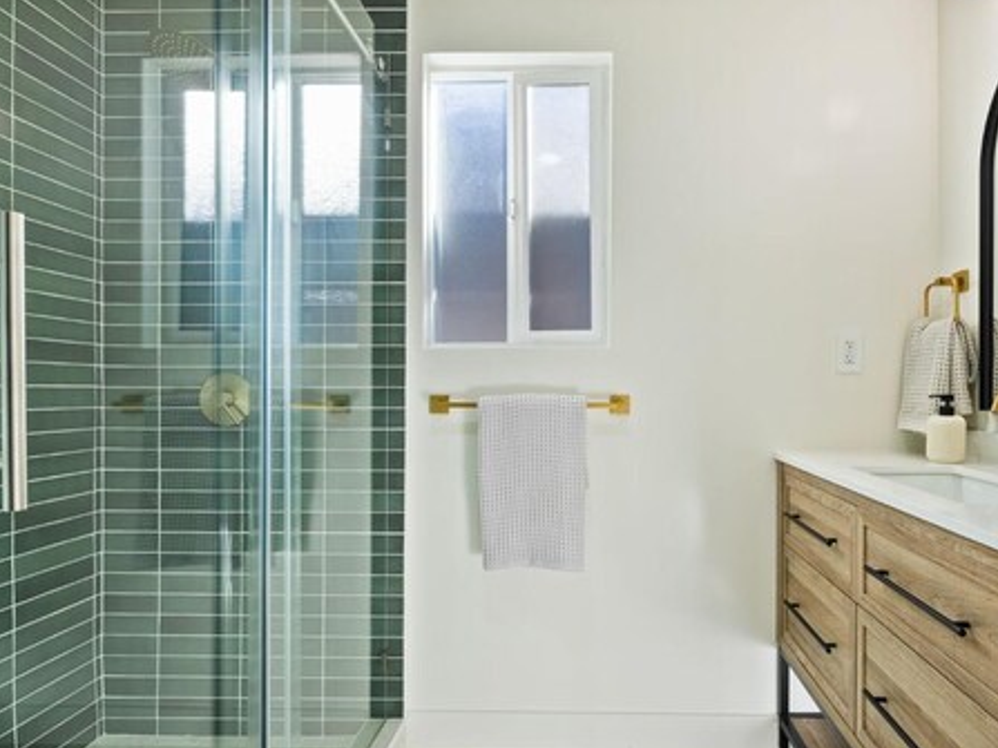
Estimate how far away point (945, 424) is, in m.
1.949
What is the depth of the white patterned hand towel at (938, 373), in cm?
202.9
